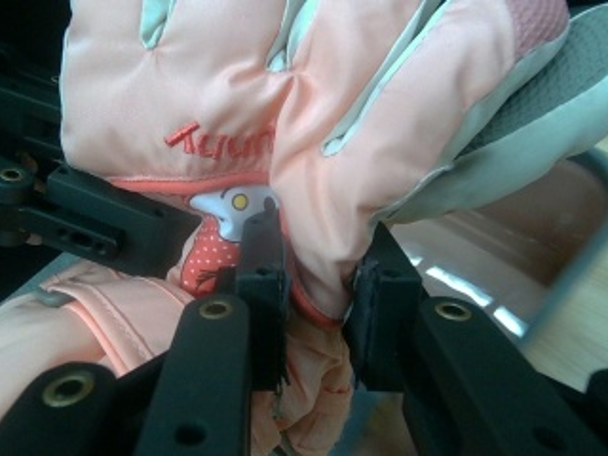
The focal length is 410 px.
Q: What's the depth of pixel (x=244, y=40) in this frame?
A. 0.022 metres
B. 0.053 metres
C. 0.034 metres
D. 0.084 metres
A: D
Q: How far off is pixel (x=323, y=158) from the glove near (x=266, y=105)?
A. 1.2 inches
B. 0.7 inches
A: B
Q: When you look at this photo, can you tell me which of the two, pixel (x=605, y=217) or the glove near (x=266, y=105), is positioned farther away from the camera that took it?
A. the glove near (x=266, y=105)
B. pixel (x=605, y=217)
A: B
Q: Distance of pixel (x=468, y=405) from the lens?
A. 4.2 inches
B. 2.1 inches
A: B
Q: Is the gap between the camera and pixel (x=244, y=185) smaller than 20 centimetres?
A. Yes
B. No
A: A
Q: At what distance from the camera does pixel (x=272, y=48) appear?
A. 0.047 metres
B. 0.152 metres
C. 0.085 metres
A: C
